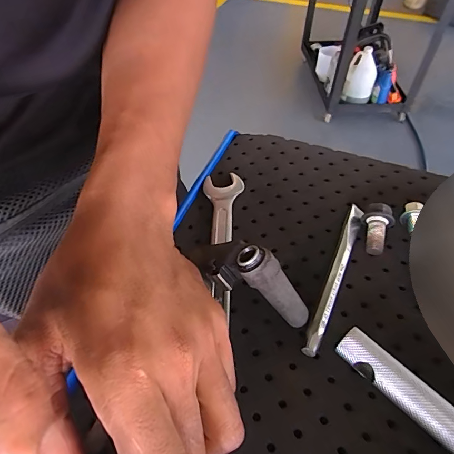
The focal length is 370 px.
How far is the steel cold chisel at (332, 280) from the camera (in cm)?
25.7
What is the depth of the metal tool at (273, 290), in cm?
21.7
